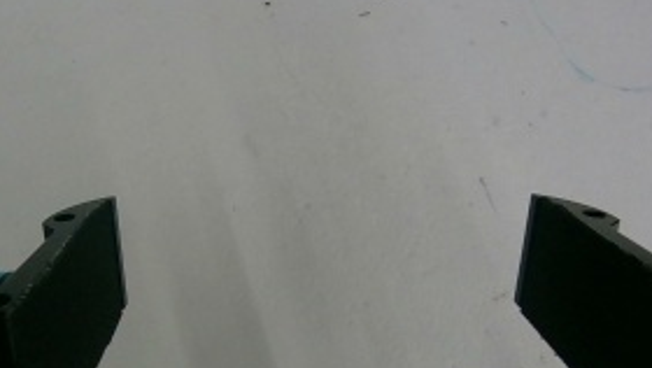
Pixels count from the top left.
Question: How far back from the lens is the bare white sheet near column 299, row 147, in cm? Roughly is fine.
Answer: around 20 centimeters

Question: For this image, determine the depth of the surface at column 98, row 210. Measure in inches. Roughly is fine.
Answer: around 4 inches

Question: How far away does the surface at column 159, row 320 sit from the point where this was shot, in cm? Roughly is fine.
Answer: around 17 centimeters

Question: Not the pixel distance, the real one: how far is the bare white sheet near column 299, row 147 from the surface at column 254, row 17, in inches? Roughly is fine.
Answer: around 2 inches

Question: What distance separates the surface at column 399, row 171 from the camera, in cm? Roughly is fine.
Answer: around 20 centimeters

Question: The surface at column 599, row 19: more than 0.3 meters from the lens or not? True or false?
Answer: false

